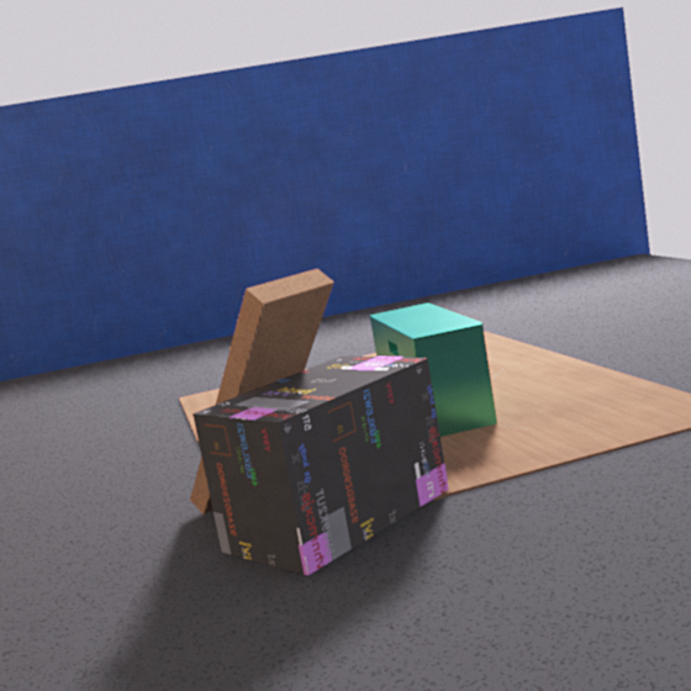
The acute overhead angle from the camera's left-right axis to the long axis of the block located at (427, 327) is 78°.
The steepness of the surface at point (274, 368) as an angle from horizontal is 54°.
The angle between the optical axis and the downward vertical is 79°.
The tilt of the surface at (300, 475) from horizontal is 90°.
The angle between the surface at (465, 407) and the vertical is 0°.
